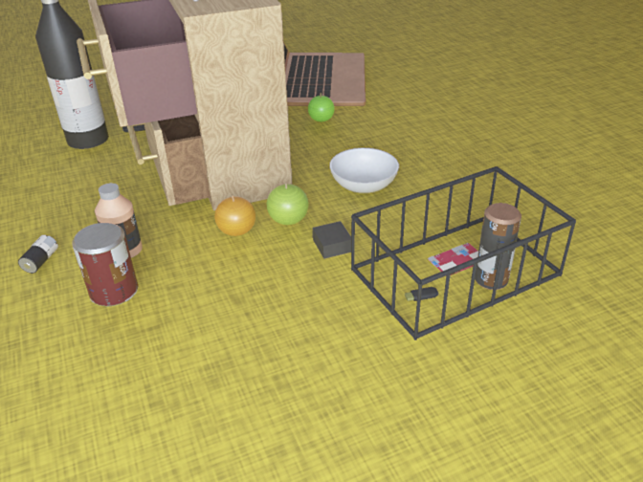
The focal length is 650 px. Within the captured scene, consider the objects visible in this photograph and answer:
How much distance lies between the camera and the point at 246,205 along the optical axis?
3.623ft

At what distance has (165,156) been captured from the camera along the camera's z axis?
1125mm

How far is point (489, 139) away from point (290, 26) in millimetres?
863

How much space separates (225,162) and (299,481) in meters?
0.594

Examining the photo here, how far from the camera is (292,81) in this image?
1617 mm

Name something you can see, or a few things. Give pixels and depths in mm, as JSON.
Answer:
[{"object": "card", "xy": [454, 257], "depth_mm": 1068}, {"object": "block", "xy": [332, 239], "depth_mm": 1074}, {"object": "battery", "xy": [37, 253], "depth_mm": 1059}, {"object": "plug", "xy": [426, 294], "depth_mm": 986}]

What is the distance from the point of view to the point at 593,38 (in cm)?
185.1

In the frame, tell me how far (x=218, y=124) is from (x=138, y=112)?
131 mm

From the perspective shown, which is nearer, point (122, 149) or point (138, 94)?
point (138, 94)

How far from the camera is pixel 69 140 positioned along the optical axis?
1.387 m

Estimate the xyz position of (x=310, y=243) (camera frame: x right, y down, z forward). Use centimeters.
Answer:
(-1.9, 0.4, 111.0)

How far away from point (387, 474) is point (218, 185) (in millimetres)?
617

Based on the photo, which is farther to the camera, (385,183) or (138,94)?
(385,183)

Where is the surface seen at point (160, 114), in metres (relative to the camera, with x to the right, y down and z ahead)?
(-0.267, -0.210, 1.080)

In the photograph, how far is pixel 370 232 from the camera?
3.102ft

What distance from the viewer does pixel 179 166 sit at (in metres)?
1.148

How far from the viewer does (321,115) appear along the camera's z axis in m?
1.437

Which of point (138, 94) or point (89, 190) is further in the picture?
point (89, 190)
